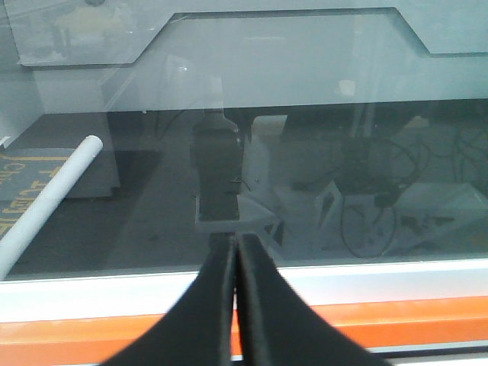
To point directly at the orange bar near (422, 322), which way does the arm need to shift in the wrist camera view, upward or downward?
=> Down
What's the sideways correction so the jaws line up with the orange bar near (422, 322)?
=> Right by 0.150 meters
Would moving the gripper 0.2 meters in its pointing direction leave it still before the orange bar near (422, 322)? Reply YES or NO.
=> NO
